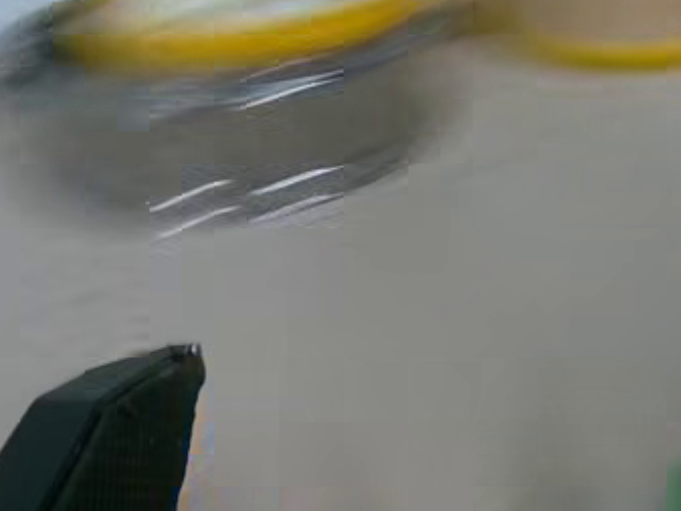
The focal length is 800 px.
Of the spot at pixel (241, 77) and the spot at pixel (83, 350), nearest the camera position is the spot at pixel (83, 350).
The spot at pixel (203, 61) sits 33.6 cm from the camera.
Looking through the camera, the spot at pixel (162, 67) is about 34.3 cm away.
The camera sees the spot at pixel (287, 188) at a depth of 36.1 cm.
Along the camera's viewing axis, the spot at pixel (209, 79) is 33.7 cm out.
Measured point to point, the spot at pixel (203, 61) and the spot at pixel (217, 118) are 2.4 cm apart.
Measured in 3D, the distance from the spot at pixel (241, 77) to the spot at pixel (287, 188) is 5.2 cm.
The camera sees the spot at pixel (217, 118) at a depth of 34.6 cm.
